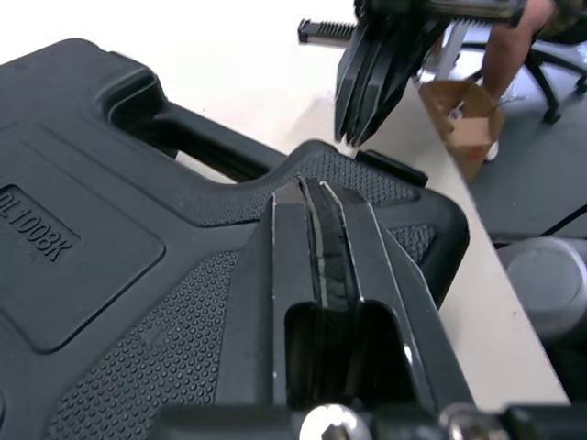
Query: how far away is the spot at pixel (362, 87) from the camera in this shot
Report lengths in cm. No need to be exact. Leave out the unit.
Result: 17
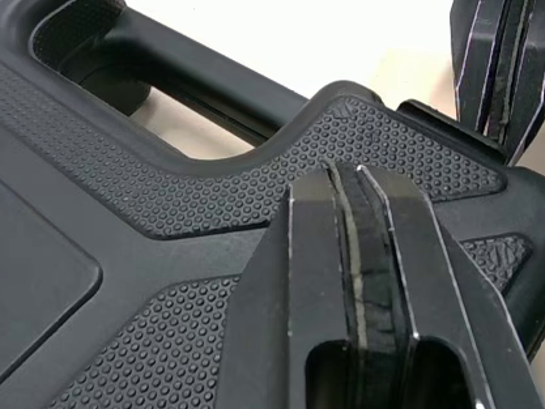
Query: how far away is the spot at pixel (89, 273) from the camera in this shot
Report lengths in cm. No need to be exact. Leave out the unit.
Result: 12
